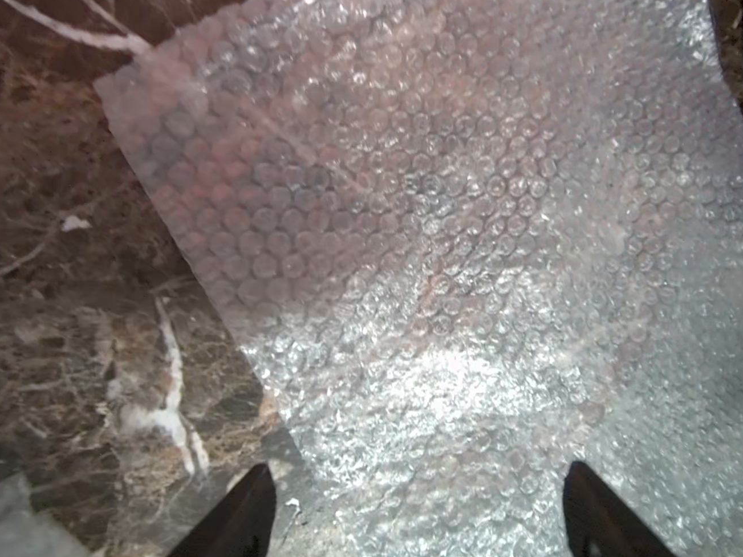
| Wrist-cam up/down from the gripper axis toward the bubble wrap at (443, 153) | up |
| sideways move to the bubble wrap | right: 13 millimeters |
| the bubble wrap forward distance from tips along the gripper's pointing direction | 126 millimeters |
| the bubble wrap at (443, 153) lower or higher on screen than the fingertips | higher |
